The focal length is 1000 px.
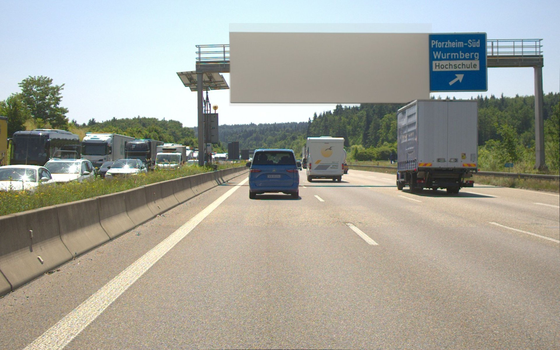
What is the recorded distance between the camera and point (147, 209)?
2308 centimetres

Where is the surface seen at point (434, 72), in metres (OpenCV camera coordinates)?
(9.37, -5.87, 59.90)

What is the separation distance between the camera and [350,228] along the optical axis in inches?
812

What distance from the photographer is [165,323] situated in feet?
29.8

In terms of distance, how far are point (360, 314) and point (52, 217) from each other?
18.8 ft

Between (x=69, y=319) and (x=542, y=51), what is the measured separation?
54.6 meters

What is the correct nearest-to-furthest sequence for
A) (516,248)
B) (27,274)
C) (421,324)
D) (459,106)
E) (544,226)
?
(421,324) → (27,274) → (516,248) → (544,226) → (459,106)

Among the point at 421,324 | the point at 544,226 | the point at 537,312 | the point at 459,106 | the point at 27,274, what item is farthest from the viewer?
the point at 459,106

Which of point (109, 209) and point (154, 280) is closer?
point (154, 280)

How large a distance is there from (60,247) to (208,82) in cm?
4689

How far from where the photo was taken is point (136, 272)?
12.9 metres

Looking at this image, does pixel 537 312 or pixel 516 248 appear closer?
pixel 537 312

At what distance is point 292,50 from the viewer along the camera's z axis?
5985 cm

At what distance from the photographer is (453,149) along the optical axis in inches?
1597

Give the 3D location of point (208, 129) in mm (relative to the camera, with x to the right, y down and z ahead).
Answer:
(-4212, -2510, 60014)

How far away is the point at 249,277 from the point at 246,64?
48.6 m

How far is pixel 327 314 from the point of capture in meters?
9.46

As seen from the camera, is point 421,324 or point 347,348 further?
point 421,324

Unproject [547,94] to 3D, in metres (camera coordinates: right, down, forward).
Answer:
(16.23, -4.60, 60.21)

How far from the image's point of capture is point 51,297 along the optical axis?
1062 cm

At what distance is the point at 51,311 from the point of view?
9.79 metres

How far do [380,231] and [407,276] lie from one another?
24.6ft

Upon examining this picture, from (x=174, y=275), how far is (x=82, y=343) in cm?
442
